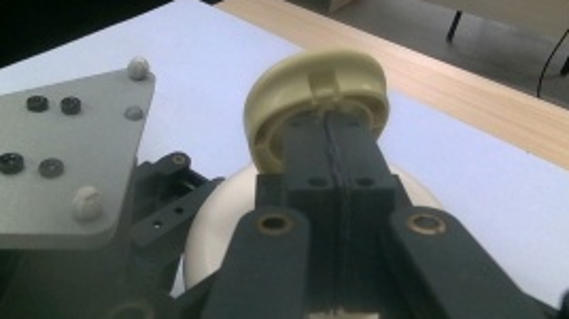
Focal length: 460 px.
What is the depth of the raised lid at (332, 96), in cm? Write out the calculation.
Physical span ≈ 3.6 cm
Endpoints: (245, 128), (385, 77)
Span in pixels = sqrt((385 - 245)^2 + (128 - 77)^2) = 149 px
Distance from the camera = focal length * physical span / span in pixels = 460 * 3.6 / 149 = 11.1 cm
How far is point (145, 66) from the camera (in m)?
0.12
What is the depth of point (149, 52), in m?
0.44
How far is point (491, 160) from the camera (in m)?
0.31
